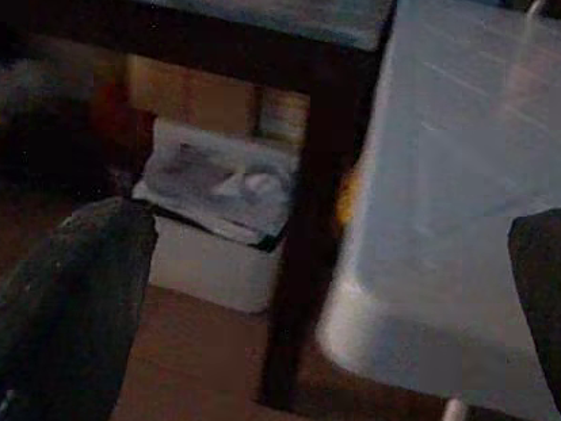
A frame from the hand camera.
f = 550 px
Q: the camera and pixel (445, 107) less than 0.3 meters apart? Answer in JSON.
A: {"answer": false}
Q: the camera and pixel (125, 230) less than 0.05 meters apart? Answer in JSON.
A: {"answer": false}
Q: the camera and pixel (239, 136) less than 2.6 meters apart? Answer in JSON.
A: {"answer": true}
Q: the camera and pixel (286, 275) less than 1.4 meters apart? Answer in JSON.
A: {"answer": true}
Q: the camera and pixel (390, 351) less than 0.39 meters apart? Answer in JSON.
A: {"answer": true}
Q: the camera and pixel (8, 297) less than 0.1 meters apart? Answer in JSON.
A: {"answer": true}
